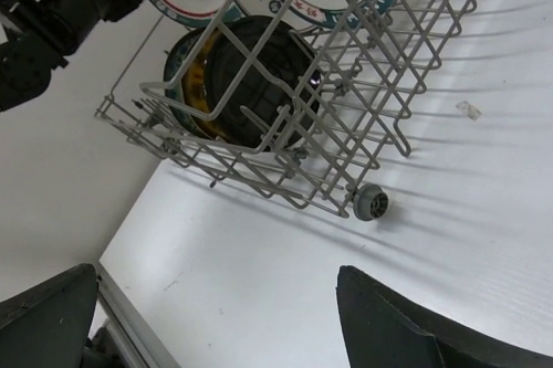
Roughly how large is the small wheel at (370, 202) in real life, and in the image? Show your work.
Real size ≈ 3.3 cm
Opposite edges: (370, 184), (370, 220)
Size in the image = 220 - 184 = 36 px
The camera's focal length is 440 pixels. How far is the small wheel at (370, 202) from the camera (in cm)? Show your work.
Depth = focal length × real size / size in the image = 440 × 3.3 / 36 = 40.3 cm
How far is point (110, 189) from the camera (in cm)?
81.7
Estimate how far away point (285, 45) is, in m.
0.482
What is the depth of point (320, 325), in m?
0.408
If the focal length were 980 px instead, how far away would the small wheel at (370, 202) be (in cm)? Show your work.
Depth = focal length × real size / size in the image = 980 × 3.3 / 36 = 89.8 cm
